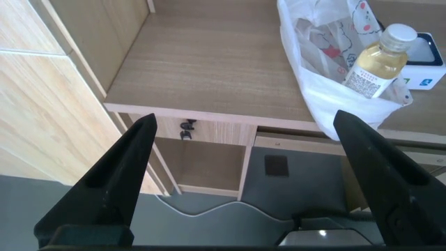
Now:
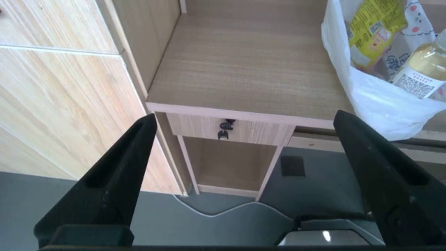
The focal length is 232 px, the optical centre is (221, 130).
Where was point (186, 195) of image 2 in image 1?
[168, 195]
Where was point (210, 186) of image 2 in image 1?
[190, 186]
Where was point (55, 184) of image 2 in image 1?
[37, 185]
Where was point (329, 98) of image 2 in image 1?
[290, 97]
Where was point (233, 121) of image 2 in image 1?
[194, 121]
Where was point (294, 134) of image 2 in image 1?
[259, 134]
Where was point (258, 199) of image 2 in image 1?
[239, 198]
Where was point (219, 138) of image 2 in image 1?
[183, 138]
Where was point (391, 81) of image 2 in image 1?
[345, 78]
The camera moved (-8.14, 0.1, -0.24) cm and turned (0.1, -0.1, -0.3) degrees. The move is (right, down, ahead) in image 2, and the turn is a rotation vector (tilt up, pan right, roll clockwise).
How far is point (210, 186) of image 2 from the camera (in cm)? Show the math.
Same point in image 1: (190, 186)
Lens distortion: small
With the camera's turn undone = (190, 186) rotated by (-0.1, 0.1, 0.3) degrees = (190, 186)
Disparity in x = 190 - 210 = -20 px
Pixels from centre = 190 - 221 = -31 px
Depth = (focal length * move right - pixels from centre * move ahead) / disparity = (232 * (-8.14) - (-31) * (-0.24)) / (-20) = (-1888.48 - 7.44) / (-20) = -1895.92 / (-20) = 94.8 cm
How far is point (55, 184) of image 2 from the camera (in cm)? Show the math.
Same point in image 1: (37, 185)
Lens distortion: small
With the camera's turn undone = (37, 185) rotated by (-0.1, 0.1, 0.3) degrees = (37, 184)
Disparity in x = 37 - 55 = -18 px
Pixels from centre = 37 - 221 = -184 px
Depth = (focal length * move right - pixels from centre * move ahead) / disparity = (232 * (-8.14) - (-184) * (-0.24)) / (-18) = (-1888.48 - 44.16) / (-18) = -1932.64 / (-18) = 107.4 cm
